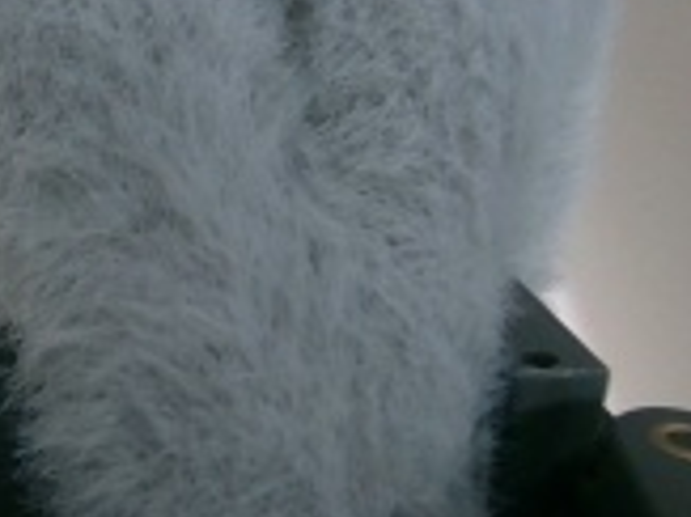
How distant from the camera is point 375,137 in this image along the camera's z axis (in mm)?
82

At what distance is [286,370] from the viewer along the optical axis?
0.076m

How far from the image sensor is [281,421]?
7.5cm

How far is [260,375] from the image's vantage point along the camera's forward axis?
0.246 feet

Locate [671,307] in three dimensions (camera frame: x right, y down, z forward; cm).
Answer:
(7.2, 1.2, 22.4)

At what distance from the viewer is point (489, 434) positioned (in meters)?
0.084

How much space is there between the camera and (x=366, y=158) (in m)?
0.081

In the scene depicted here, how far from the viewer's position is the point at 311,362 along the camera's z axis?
0.251 ft

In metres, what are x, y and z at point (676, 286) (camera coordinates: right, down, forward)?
(0.073, 0.007, 0.226)

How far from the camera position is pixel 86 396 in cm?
7.4

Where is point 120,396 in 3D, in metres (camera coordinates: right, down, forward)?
(-0.019, 0.011, 0.074)

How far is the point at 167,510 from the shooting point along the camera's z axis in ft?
0.240
